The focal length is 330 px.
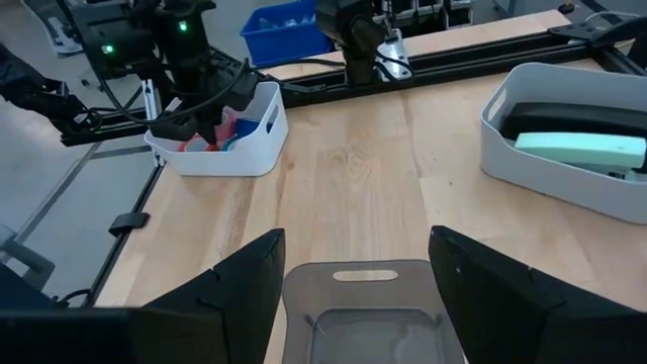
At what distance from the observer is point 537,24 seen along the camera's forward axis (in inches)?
23.49

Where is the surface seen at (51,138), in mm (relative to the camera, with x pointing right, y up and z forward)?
(-2223, 376, 2622)

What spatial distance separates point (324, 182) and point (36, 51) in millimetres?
4134

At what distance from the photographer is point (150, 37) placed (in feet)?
1.221

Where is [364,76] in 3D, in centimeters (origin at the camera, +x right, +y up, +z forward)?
(6.8, 18.5, 56.1)

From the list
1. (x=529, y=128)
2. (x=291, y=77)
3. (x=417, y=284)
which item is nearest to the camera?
(x=417, y=284)

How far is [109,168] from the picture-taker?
2136 mm

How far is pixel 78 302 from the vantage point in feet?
1.356

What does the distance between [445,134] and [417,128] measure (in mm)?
43

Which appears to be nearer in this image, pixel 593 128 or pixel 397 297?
pixel 397 297

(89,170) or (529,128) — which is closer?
(529,128)

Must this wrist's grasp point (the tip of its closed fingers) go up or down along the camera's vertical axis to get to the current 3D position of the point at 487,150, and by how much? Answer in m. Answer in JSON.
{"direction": "up", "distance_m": 0.059}

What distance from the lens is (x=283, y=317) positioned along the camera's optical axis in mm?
344

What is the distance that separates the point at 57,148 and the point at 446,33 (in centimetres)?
295.0

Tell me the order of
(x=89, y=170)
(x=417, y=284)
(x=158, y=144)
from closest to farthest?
(x=417, y=284), (x=158, y=144), (x=89, y=170)

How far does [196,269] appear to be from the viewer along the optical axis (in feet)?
1.348

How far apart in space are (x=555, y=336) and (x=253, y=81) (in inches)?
17.62

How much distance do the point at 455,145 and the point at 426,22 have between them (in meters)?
1.862

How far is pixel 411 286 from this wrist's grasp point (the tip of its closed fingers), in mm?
206

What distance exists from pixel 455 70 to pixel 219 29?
131.42 inches

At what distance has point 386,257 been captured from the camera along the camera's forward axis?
365 mm

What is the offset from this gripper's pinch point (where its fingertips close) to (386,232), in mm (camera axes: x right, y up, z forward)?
(62, -38, 277)

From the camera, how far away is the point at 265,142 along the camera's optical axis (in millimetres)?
474

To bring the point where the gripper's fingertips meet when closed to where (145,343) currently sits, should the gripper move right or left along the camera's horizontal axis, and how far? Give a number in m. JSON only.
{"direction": "left", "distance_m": 0.031}

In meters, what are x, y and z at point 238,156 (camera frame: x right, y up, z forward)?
(-0.125, 0.040, 0.468)

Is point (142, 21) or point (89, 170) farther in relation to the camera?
point (89, 170)

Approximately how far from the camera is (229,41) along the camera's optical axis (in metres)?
3.029
